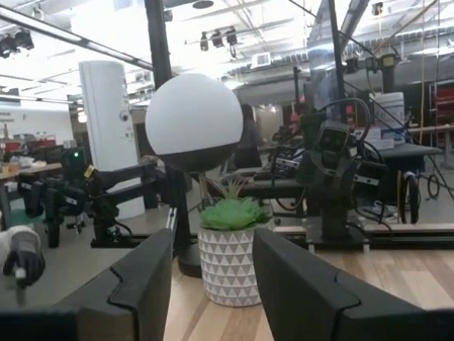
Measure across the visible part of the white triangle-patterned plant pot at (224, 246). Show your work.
Actual size ≈ 12.4 cm
Edge pixels: (234, 230), (242, 306)
Size in the image = √((242 - 234)² + (306 - 230)²) = 76 px
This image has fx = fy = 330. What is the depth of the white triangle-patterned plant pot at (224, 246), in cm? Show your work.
Depth = focal length × actual size / size in the image = 330 × 12.4 / 76 = 53.8 cm
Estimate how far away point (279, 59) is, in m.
4.791
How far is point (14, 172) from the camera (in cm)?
329.0
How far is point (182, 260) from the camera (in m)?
0.710
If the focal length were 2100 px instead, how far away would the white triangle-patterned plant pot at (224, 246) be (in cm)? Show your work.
Depth = focal length × actual size / size in the image = 2100 × 12.4 / 76 = 342.6 cm
